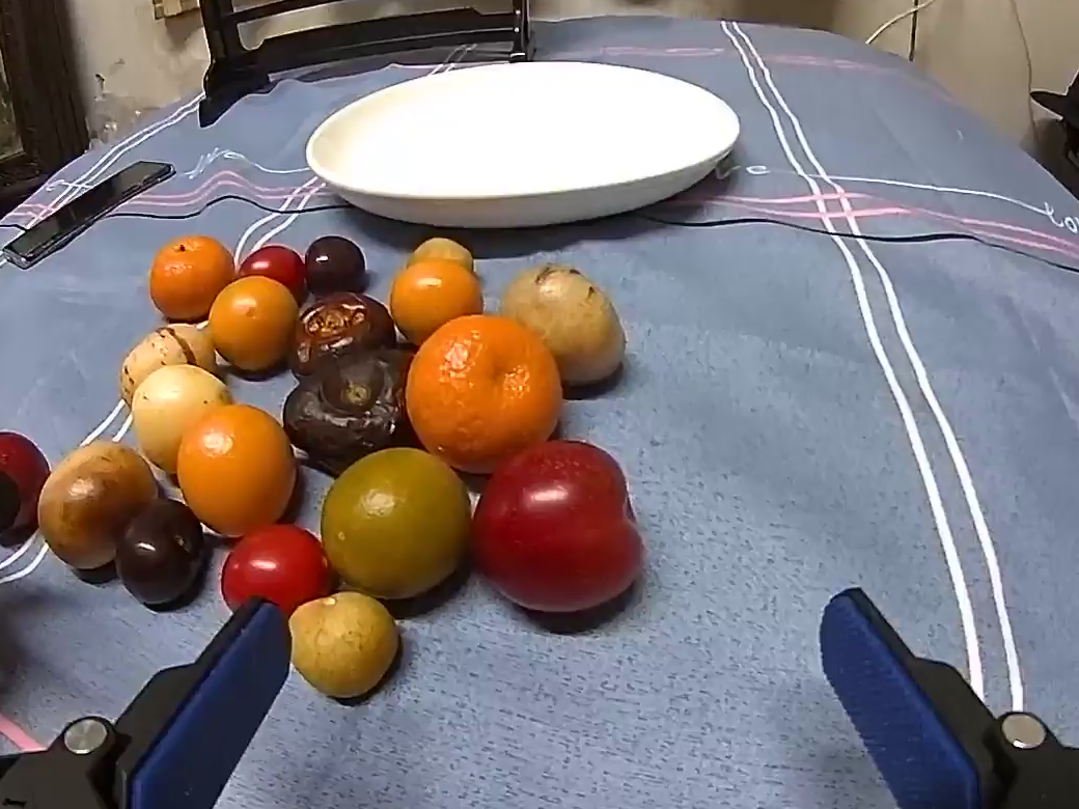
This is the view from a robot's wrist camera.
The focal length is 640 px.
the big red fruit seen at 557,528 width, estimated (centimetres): 4
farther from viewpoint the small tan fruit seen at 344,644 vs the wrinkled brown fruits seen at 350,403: wrinkled brown fruits
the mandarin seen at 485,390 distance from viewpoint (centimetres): 17
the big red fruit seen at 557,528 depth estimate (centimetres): 14
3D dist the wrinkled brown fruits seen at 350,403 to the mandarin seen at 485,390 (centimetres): 5
